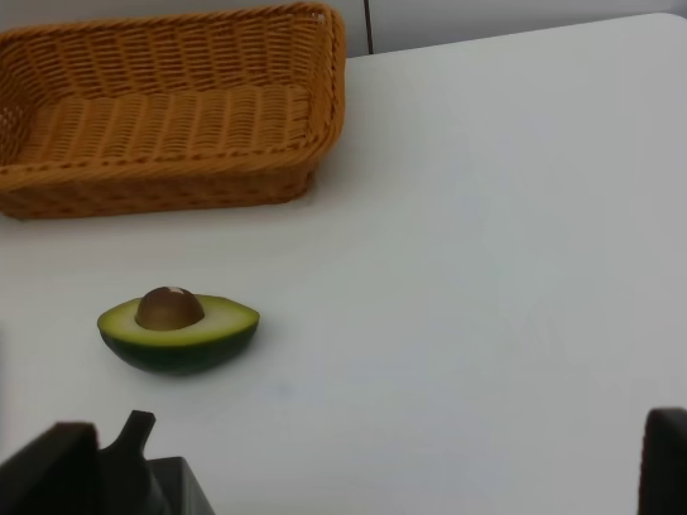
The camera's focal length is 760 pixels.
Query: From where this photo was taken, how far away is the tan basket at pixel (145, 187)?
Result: 52.0 centimetres
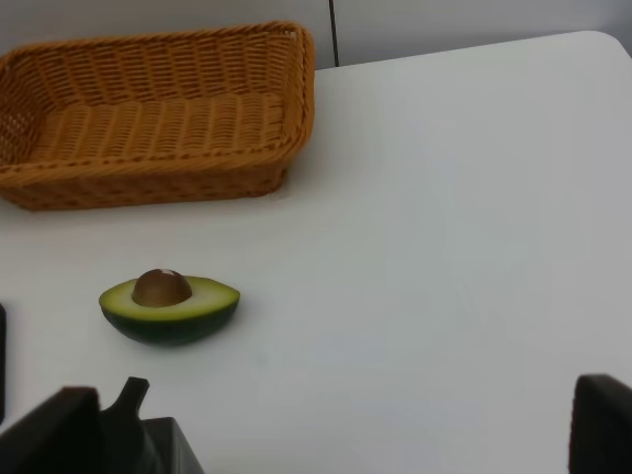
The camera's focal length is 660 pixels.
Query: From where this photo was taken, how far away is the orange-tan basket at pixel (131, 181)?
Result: 51.6 centimetres
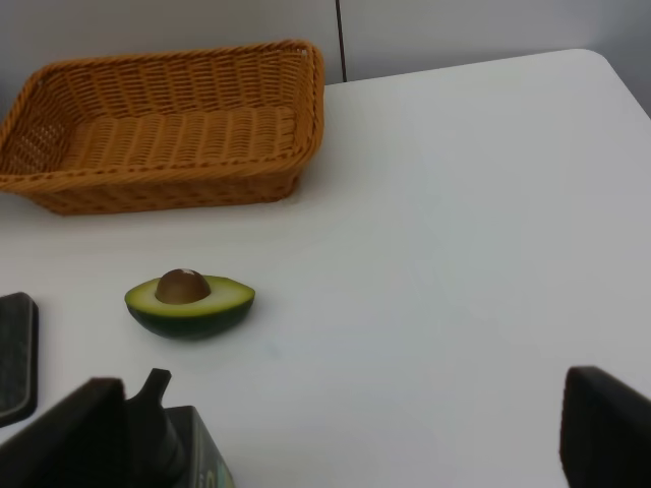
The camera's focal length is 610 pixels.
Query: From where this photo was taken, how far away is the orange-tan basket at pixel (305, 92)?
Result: 57.9 centimetres
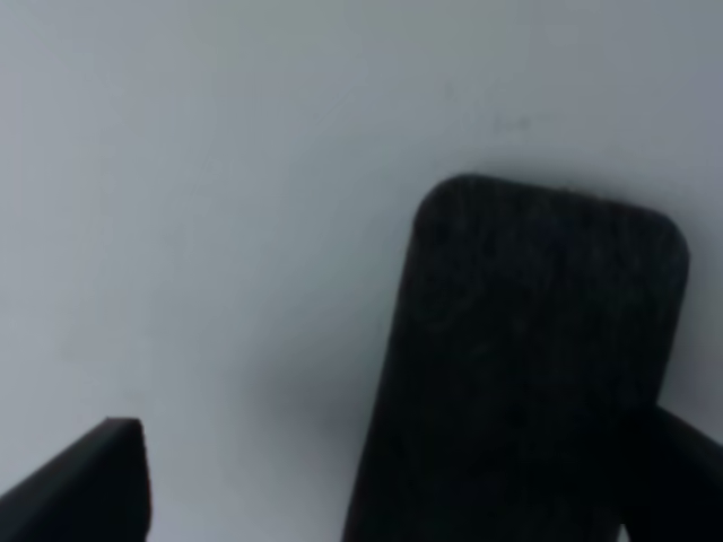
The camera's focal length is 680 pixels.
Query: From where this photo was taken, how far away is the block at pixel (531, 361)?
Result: 11.3 centimetres
